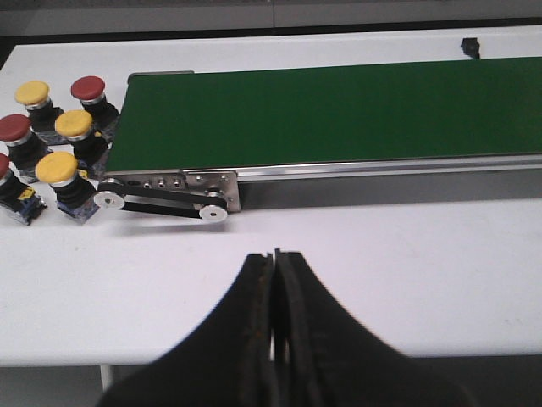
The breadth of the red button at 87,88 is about 3.7 cm.
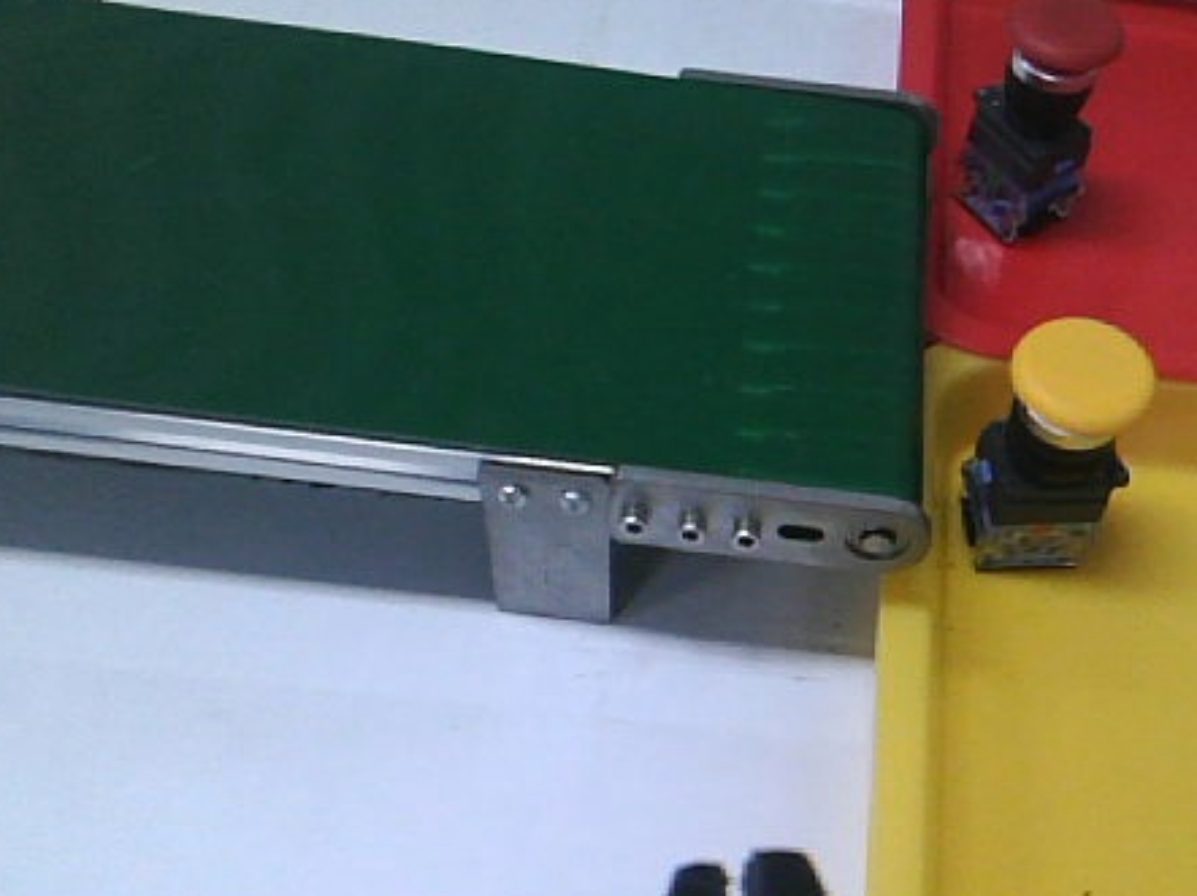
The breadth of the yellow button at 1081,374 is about 3.6 cm.
